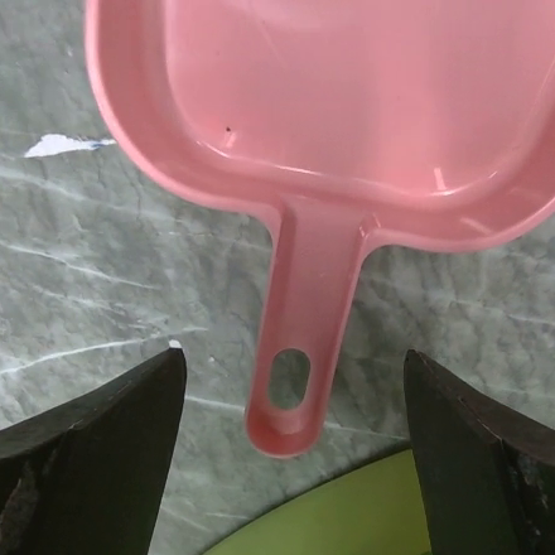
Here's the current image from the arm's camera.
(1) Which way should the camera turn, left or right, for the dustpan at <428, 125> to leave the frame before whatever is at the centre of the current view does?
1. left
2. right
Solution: 1
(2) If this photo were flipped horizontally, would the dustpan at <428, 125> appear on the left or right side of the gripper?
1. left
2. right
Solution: 1
